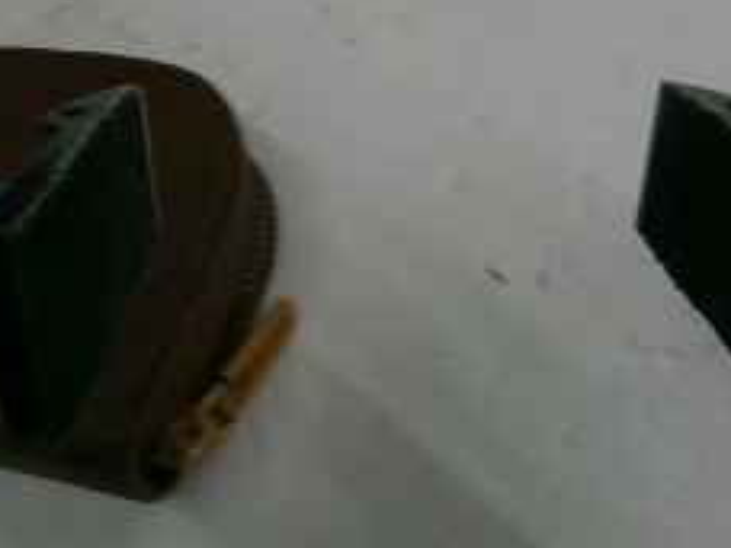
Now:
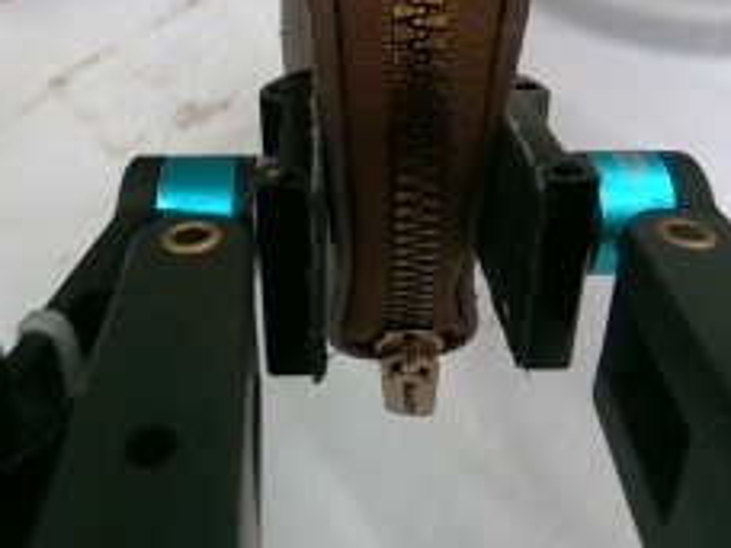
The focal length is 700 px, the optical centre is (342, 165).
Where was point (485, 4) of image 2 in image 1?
moved
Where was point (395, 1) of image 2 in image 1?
moved
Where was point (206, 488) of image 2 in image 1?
on the gripper
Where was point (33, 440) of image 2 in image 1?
on the gripper
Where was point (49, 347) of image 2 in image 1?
on the gripper
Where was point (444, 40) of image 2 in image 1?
moved
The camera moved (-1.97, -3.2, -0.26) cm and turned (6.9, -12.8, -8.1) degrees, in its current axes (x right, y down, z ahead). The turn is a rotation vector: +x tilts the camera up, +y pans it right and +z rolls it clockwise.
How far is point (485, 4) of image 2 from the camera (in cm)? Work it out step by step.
Match in image 1: it moved, so can't triangulate
Depth by eye ≈ 8.9 cm
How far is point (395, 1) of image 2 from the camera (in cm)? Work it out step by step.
Match in image 1: it moved, so can't triangulate
Depth by eye ≈ 8.7 cm
